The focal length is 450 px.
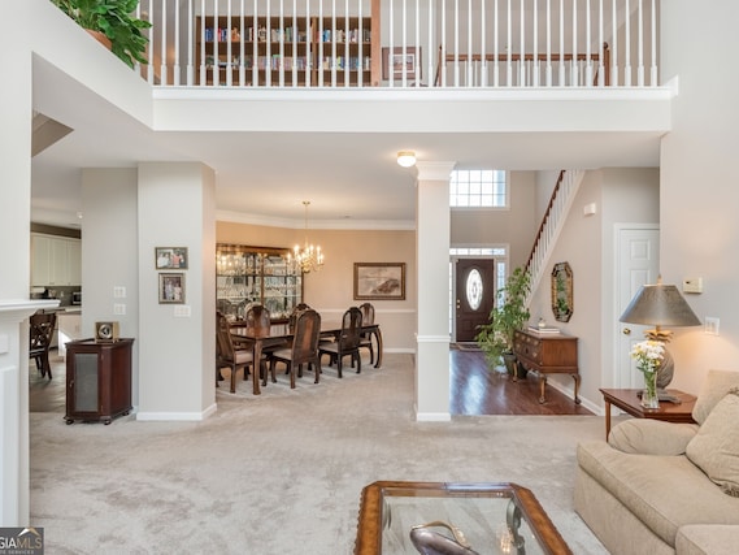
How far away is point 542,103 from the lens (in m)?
3.38

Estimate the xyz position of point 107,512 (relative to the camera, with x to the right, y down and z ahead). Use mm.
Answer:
(-1512, 1357, 2611)

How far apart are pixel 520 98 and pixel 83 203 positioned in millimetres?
4290

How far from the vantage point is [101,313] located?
15.0ft

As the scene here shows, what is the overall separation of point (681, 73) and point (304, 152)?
2.97 meters

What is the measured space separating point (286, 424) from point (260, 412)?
49cm

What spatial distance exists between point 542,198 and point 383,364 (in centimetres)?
450

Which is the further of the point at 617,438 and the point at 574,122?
the point at 574,122

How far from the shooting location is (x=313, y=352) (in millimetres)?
5872

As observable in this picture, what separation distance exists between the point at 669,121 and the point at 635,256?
4.99ft

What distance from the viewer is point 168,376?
433 cm

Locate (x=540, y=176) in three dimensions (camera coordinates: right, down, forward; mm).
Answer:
(3347, -1975, 8680)

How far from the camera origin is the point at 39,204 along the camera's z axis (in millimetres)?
6794

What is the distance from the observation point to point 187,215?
4311 mm

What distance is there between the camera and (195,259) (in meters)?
4.32

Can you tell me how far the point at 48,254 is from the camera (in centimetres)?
869

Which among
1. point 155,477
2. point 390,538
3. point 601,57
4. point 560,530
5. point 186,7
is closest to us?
point 390,538

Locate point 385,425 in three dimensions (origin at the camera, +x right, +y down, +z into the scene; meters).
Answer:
(0.15, 1.37, 4.13)

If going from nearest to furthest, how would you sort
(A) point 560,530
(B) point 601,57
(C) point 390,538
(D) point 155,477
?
(C) point 390,538, (A) point 560,530, (D) point 155,477, (B) point 601,57

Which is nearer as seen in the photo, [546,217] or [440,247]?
[440,247]

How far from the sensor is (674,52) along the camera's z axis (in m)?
3.33

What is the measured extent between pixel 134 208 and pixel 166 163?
66 centimetres

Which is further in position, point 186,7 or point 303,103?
point 186,7
